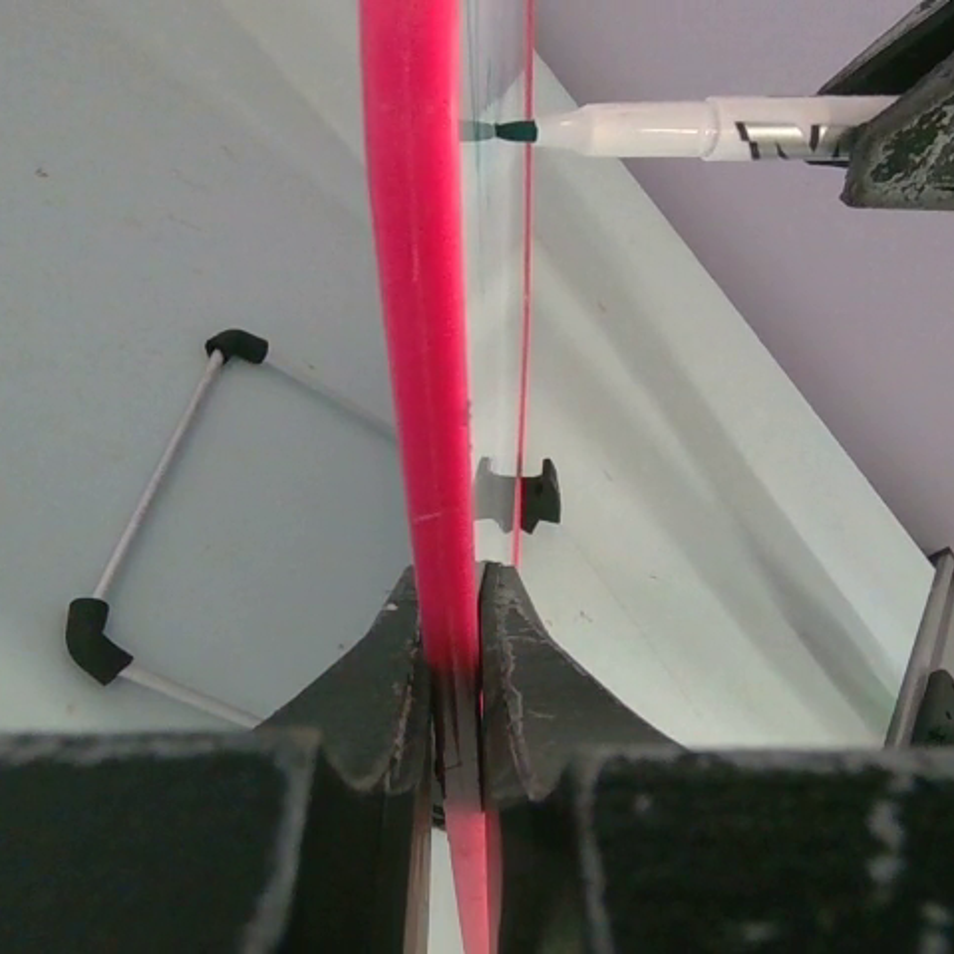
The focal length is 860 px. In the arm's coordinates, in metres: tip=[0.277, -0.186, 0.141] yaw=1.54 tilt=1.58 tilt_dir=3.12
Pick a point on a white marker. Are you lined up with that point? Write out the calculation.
White marker: at (728, 128)
Where the gripper would land, going straight down: (160, 820)
Offset right in the image ≈ -0.001 m
Offset up in the image ≈ 0.047 m
Image right, in the arm's axes = (cos(yaw), sin(yaw)) = (cos(1.54), sin(1.54)) = (0.031, 1.000)
Image up, in the arm's axes = (-sin(yaw), cos(yaw)) = (-1.000, 0.031)
Move = offset right · image right + offset up · image up = -0.001 · (0.031, 1.000) + 0.047 · (-1.000, 0.031) = (-0.047, 0.000) m
New position = tip + move = (0.277, -0.186) + (-0.047, 0.000) = (0.230, -0.186) m
Length of the move = √((-0.047)² + 0.000²) = 0.047 m
Lined up (within 0.02 m)? 0.047 ≥ 0.02, so no
